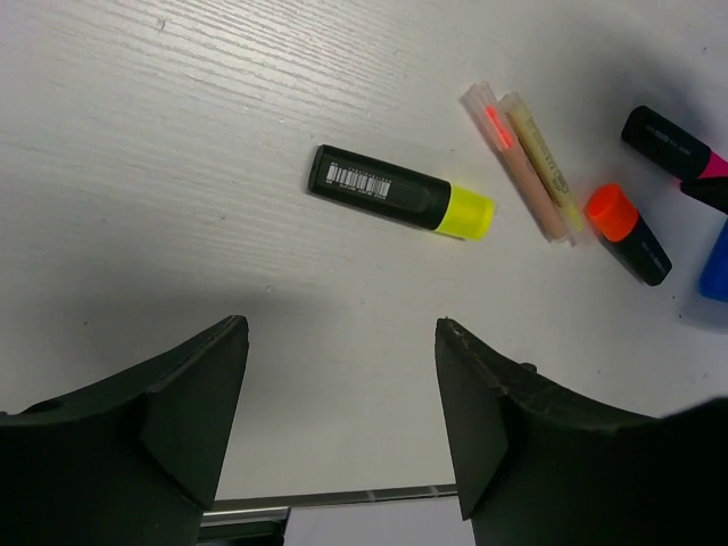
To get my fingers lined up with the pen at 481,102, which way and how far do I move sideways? 0.071 meters right
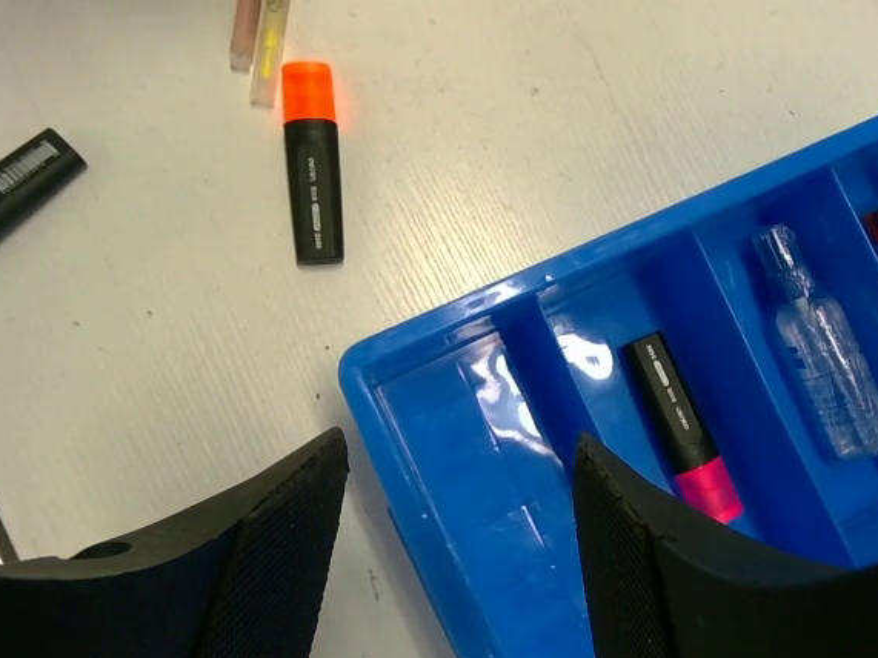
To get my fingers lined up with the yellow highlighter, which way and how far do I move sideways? 0.110 meters left
